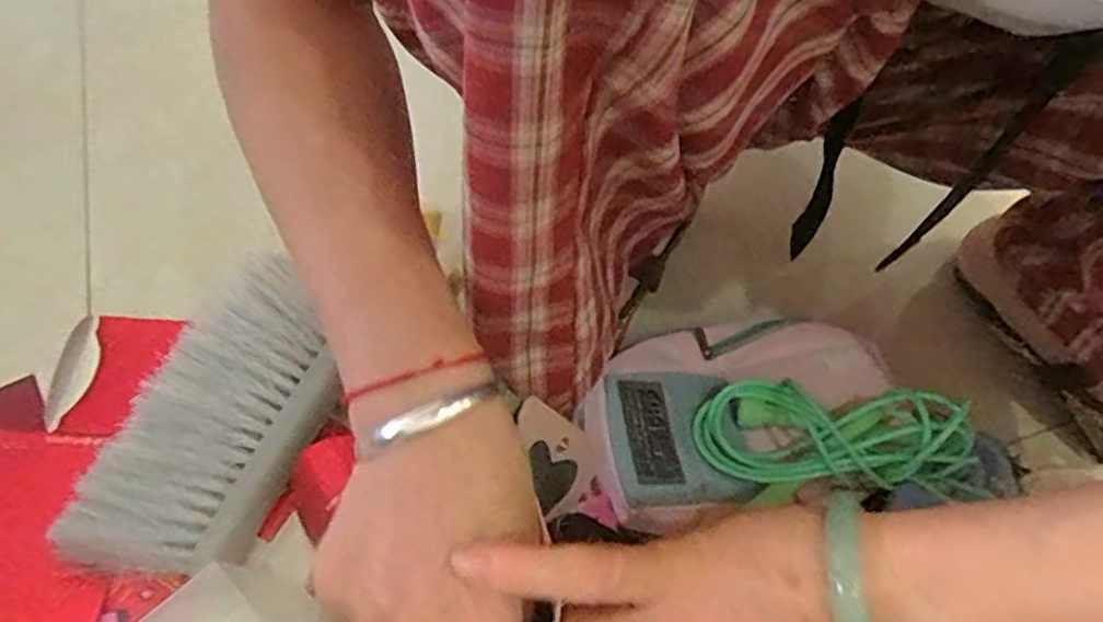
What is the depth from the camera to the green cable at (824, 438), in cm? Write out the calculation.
Edges: (691, 426), (976, 452)
Real size across the line of sight ≈ 16.7 cm
Size in the image = √((976 - 691)² + (452 - 426)²) = 286 px
Focal length ≈ 720 px
Depth = focal length · real size / size in the image = 720 · 16.7 / 286 = 42.0 cm
